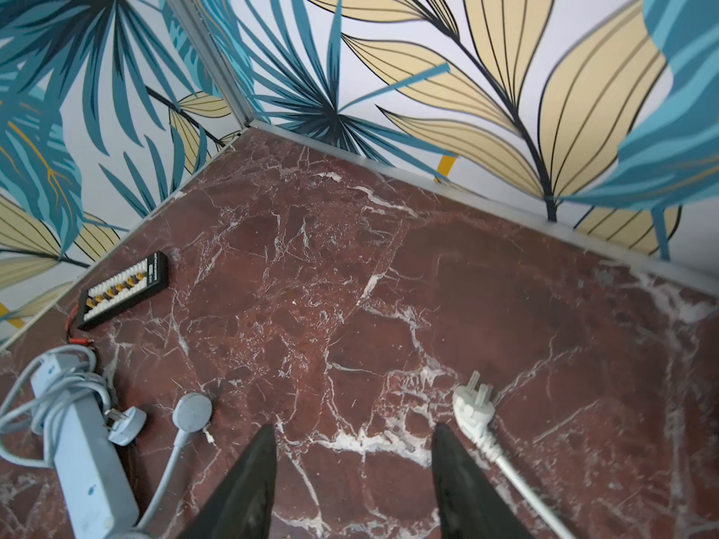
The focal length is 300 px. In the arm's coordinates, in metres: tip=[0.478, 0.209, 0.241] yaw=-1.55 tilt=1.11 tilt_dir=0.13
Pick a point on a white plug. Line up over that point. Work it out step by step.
White plug: pixel (473, 410)
Going straight down, the gripper lands at: (405, 481)
Offset right in the image: about 0.066 m
Offset up in the image: about 0.047 m
Image right, in the arm's axes = (cos(yaw), sin(yaw)) = (cos(-1.55), sin(-1.55)) = (0.021, -1.000)
Image up, in the arm's axes = (-sin(yaw), cos(yaw)) = (1.000, 0.021)
Move = offset right * image right + offset up * image up = 0.066 * (0.021, -1.000) + 0.047 * (1.000, 0.021) = (0.048, -0.065) m
New position = tip + move = (0.478, 0.209) + (0.048, -0.065) = (0.526, 0.144) m
Length of the move = sqrt(0.048^2 + (-0.065)^2) = 0.081 m
Lined up to begin with (within 0.02 m)? 0.081 >= 0.02, so no
